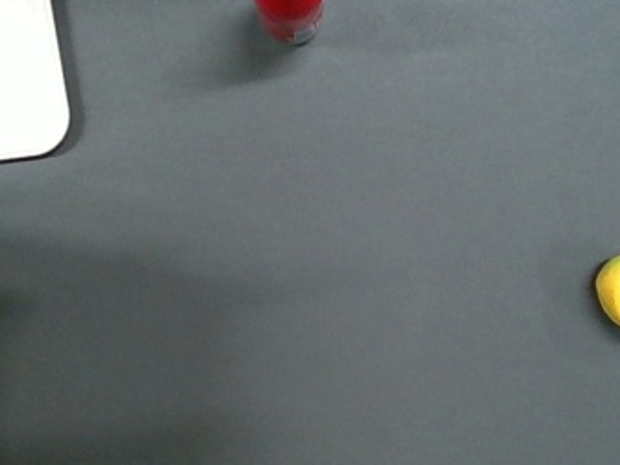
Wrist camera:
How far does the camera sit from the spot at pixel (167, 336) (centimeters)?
~62.9 centimeters
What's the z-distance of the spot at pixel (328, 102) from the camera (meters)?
~0.616 meters
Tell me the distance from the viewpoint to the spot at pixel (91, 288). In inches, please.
~24.6 inches
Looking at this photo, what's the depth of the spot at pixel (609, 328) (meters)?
~0.636 meters
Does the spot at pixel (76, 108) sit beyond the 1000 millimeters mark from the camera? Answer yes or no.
no
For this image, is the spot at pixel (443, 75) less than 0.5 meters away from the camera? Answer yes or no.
no
